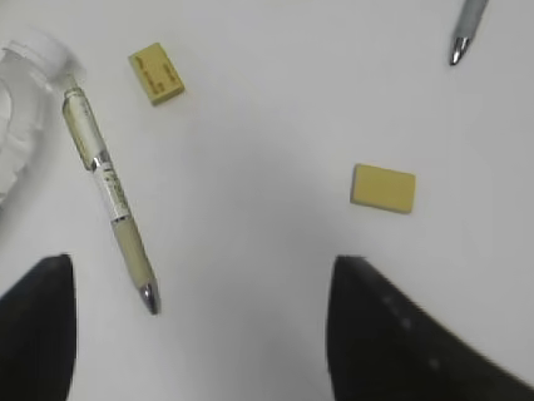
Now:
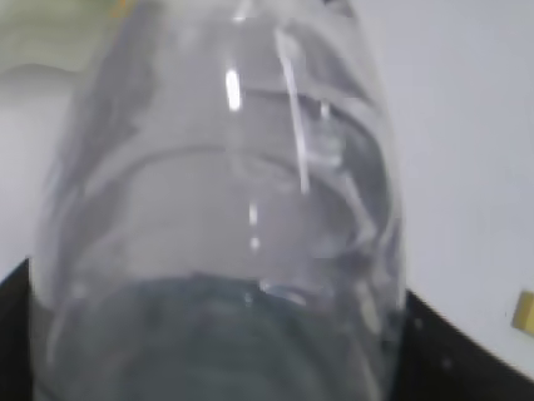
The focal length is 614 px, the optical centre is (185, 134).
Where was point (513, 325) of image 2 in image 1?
[351, 199]
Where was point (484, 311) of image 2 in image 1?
[319, 193]
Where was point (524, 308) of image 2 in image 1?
[356, 180]
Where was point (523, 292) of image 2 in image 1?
[356, 167]
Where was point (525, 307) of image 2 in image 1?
[357, 179]
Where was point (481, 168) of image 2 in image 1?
[288, 64]
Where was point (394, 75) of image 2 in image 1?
[185, 5]
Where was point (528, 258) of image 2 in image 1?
[355, 134]
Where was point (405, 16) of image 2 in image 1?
out of view
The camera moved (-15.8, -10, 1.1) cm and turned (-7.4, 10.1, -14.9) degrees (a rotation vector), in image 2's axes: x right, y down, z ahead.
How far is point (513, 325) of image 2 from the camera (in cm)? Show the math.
Match in image 1: (351, 199)
Lens distortion: small
With the camera's turn undone = (351, 199) rotated by (7.4, -10.1, 14.9) degrees = (228, 145)
Shift in x = 228 - 513 = -285 px
Pixels from centre = 228 - 185 = 43 px
Depth = (focal length · move right - pixels from centre · move ahead) / shift = (614 · (-15.8) - 43 · 1.1) / (-285) = (-9701.2 - 47.3) / (-285) = -9748.5 / (-285) = 34.2 cm
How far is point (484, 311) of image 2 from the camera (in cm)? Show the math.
Match in image 1: (319, 193)
Lens distortion: small
With the camera's turn undone = (319, 193) rotated by (7.4, -10.1, 14.9) degrees = (200, 132)
Shift in x = 200 - 484 = -284 px
Pixels from centre = 200 - 185 = 15 px
Depth = (focal length · move right - pixels from centre · move ahead) / shift = (614 · (-15.8) - 15 · 1.1) / (-284) = (-9701.2 - 16.5) / (-284) = -9717.7 / (-284) = 34.2 cm
